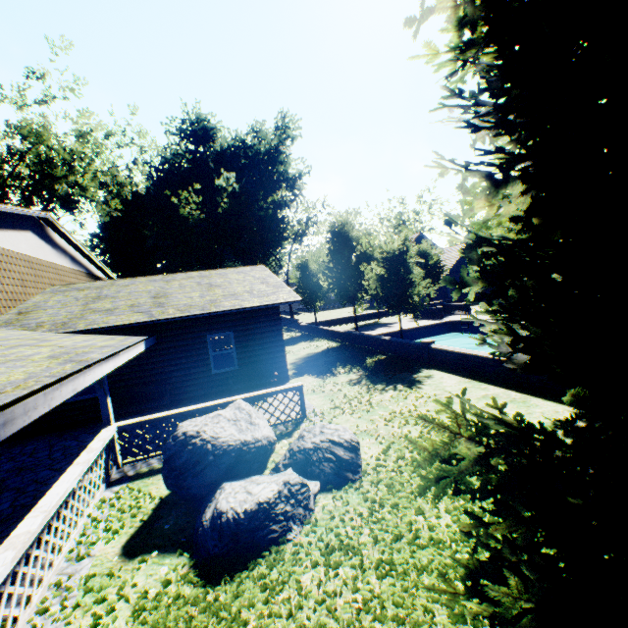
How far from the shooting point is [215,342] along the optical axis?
27094 millimetres

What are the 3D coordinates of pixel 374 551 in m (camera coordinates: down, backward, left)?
(3.28, -4.32, -0.83)

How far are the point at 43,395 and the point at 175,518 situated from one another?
3.24 meters

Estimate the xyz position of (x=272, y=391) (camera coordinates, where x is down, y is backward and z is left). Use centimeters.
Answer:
(217, -886, 118)

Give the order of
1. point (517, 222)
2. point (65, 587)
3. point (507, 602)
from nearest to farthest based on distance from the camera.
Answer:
point (507, 602) < point (517, 222) < point (65, 587)

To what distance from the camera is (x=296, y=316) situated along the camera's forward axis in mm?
58594

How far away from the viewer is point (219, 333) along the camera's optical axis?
12.8 m

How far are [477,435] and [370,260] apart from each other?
1956cm

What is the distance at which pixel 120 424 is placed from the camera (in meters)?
7.72

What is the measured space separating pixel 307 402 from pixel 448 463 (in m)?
7.66

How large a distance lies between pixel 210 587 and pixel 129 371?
9.66 m

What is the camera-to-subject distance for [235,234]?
136ft

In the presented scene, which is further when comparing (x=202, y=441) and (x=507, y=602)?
(x=202, y=441)

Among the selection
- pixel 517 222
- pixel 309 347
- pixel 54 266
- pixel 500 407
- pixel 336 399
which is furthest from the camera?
pixel 309 347

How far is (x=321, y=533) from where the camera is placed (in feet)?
15.5

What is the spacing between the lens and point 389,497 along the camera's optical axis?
209 inches

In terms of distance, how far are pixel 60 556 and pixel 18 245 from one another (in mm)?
13578

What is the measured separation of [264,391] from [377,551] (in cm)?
525

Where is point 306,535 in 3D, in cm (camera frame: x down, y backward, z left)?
(335, -475, 11)

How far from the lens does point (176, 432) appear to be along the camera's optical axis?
6.07 meters

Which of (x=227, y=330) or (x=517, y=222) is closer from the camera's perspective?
(x=517, y=222)

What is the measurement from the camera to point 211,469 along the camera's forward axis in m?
5.62
